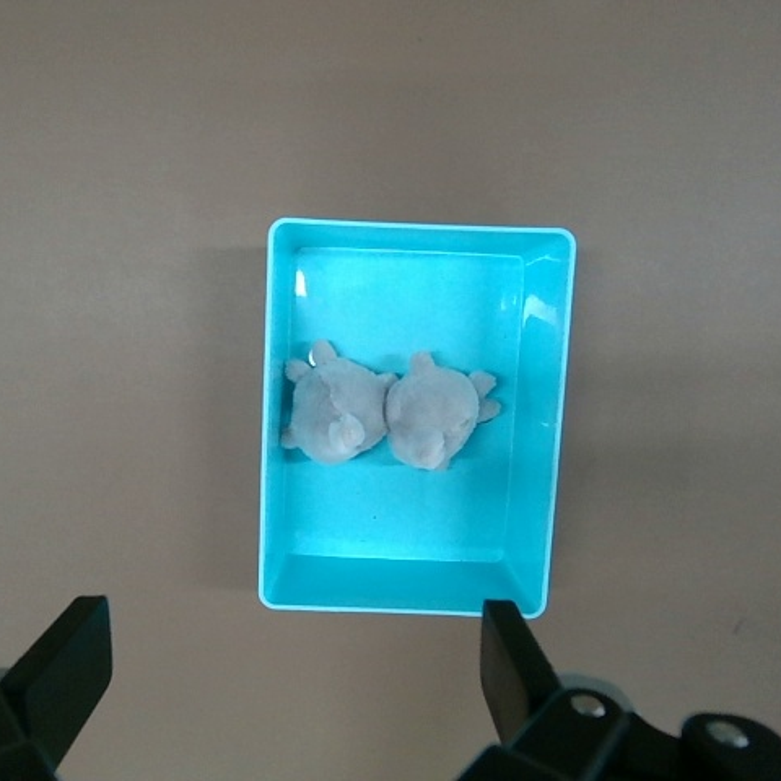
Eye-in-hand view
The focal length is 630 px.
How much more forward travel do the fingers need to be level with the grey plush toy at (x=436, y=405)? A rough figure will do. Tell me briefly.
About 377 mm.
Please state the horizontal and vertical adjustment that aligns the gripper's axis with the grey plush toy at (x=436, y=405). A rough figure will do. Tell me briefly.
You'd go 96 mm right and 22 mm up.
